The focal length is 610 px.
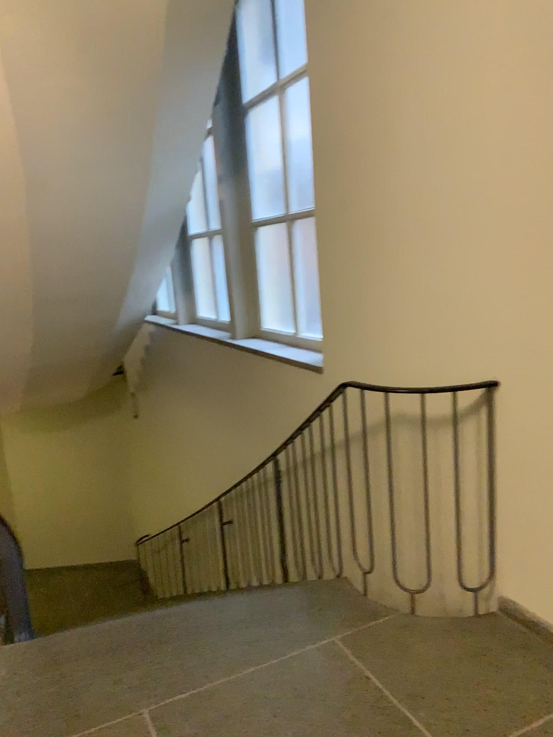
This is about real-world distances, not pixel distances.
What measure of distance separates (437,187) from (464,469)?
1.14m

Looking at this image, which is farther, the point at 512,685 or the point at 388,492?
the point at 388,492

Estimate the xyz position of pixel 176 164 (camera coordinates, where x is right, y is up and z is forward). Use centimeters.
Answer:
(-66, 131, 408)

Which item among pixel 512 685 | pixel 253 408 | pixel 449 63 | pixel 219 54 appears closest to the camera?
pixel 512 685

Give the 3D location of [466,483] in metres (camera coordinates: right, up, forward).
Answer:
(0.78, -0.50, 2.50)

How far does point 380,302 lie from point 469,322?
61 centimetres

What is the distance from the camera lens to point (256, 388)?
453 centimetres

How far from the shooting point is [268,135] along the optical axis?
14.4ft

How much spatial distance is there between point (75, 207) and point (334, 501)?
2.60 meters

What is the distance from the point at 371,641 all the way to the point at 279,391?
2.16 m

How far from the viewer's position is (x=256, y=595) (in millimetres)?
2646

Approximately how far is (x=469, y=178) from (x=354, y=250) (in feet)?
2.85

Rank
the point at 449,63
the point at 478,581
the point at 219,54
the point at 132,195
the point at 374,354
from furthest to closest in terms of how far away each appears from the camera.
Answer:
the point at 132,195 → the point at 219,54 → the point at 374,354 → the point at 478,581 → the point at 449,63

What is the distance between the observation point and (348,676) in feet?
6.80

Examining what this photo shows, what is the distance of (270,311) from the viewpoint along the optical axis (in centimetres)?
497

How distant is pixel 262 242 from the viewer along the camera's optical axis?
15.9ft

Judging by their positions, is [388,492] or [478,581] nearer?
[478,581]

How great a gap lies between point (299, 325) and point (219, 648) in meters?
2.72

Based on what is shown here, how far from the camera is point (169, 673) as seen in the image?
7.07ft

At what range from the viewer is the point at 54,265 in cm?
461

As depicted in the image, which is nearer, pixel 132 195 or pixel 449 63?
pixel 449 63

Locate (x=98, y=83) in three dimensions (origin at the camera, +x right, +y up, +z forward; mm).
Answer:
(-931, 1454, 3209)

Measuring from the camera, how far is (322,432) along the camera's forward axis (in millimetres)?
3533
